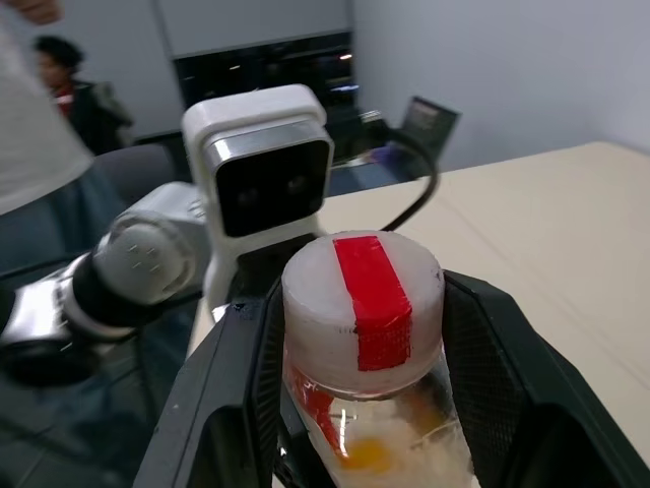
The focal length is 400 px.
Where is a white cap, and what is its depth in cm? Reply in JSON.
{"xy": [364, 310], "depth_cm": 8.1}
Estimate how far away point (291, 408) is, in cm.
11.2
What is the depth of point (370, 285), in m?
0.09
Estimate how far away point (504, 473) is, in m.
0.07
